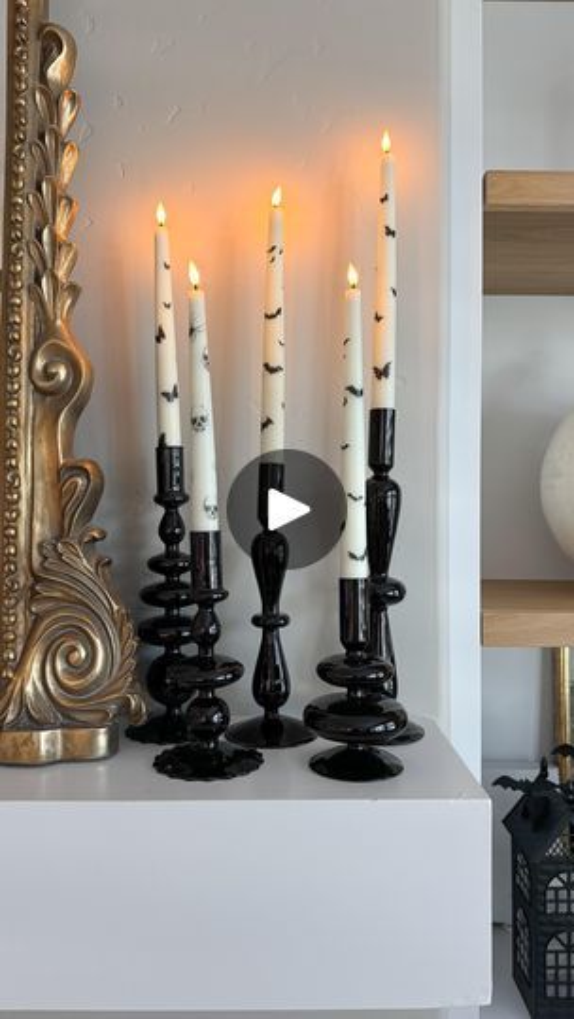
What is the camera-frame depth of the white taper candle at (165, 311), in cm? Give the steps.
Edges: (159, 204), (170, 447)
True size across the line of sight ≈ 18.0 cm
Size in pixels = √((170 − 159)² + (447 − 204)²) = 243 px
Focal length ≈ 930 px
Depth = focal length × true size ÷ size in pixels = 930 × 18.0 ÷ 243 = 68.9 cm
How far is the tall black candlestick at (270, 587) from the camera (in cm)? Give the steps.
Edges: (270, 461), (270, 748)
True size across the line of sight ≈ 21.1 cm
Size in pixels = 748 − 461 = 287 px
Depth = focal length × true size ÷ size in pixels = 930 × 21.1 ÷ 287 = 68.4 cm
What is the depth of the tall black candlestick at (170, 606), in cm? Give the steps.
Edges: (182, 446), (151, 745)
True size across the line of sight ≈ 22.7 cm
Size in pixels = √((182 − 151)² + (745 − 446)²) = 301 px
Depth = focal length × true size ÷ size in pixels = 930 × 22.7 ÷ 301 = 70.1 cm
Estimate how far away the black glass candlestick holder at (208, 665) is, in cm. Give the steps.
Edges: (190, 534), (236, 777)
True size across the line of sight ≈ 16.7 cm
Size in pixels = √((236 − 190)² + (777 − 534)²) = 247 px
Depth = focal length × true size ÷ size in pixels = 930 × 16.7 ÷ 247 = 62.9 cm
